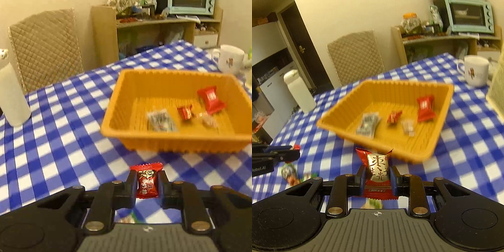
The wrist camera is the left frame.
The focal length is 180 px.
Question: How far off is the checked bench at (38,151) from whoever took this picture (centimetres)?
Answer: 33.0

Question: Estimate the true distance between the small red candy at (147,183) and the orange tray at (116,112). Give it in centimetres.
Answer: 18.6

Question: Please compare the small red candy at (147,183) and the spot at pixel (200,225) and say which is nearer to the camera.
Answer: spot at pixel (200,225)

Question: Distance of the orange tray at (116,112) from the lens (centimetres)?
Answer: 30.9

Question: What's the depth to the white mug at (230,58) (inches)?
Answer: 18.1

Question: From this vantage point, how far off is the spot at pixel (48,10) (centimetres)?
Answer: 94.7

